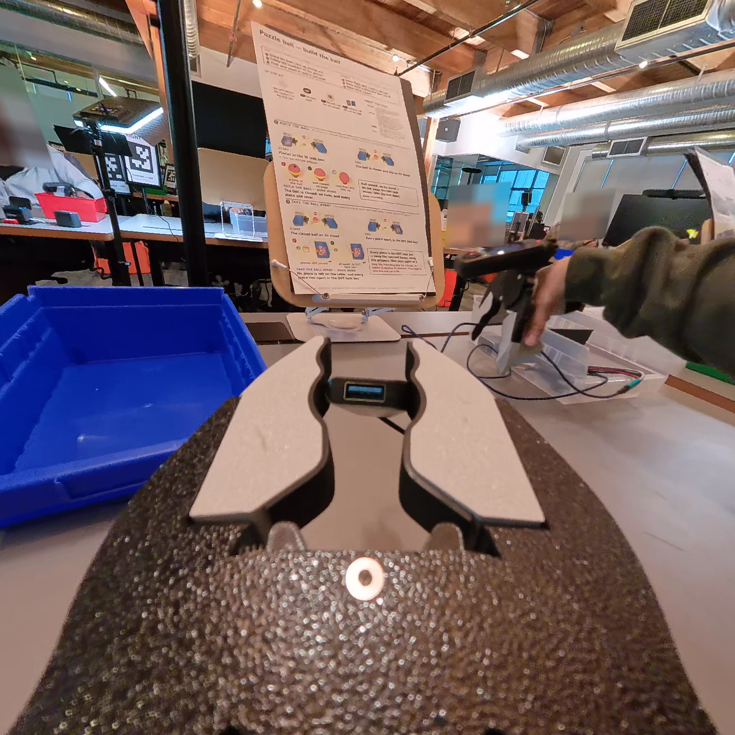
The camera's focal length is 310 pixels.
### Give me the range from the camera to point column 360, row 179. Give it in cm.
54.1 cm

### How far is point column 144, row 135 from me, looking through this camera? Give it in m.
1.243 m

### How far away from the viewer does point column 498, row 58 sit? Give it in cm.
465.2 cm

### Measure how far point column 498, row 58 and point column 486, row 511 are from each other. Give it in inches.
269.6 in

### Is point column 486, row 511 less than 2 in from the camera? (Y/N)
N

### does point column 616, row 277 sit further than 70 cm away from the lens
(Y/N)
N

